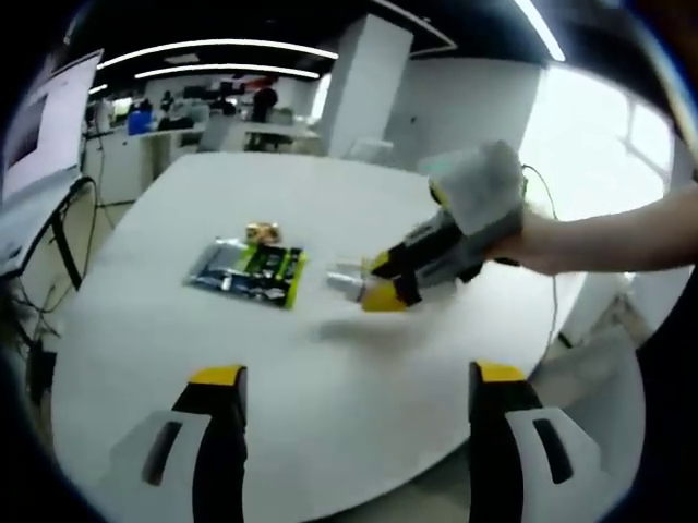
Q1. Depth to the point at (327, 433), please.
A1. Approximately 6.3 inches.

Q2. Between the point at (327, 433) and the point at (316, 426), how far is it?
A2. 0.4 inches or so.

Q3. I want the one farther from the camera, the point at (316, 426) or the point at (304, 388).
A3. The point at (304, 388) is the farther one.

Q4. Which one is more distant from the lens: the point at (338, 74) or the point at (252, 359)?
A4. The point at (338, 74) is deeper.

Q5. Check which of the point at (259, 290) and the point at (395, 109) is farther from the camera.
A5. The point at (395, 109) is more distant.

